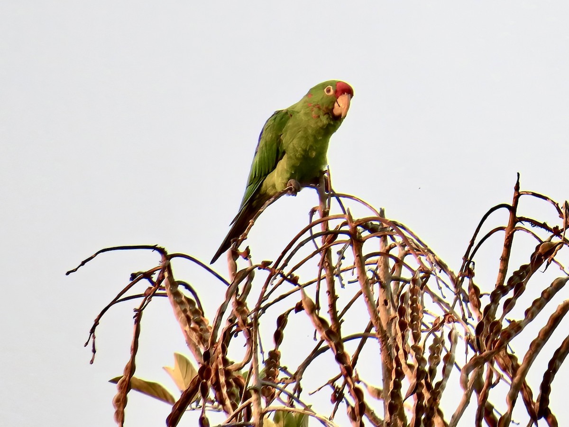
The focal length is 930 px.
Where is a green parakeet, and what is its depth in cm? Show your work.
Position in the image: (291, 148)
Endpoints: (211, 261), (342, 82)
Size in the image = sqrt((342 - 211)^2 + (261 - 82)^2) = 222 px
True size: about 28.0 cm
Distance = focal length * true size / size in the image = 930 * 28.0 / 222 = 117.3 cm
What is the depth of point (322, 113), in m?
1.151
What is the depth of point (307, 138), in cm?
115.0
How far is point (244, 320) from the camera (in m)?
0.659
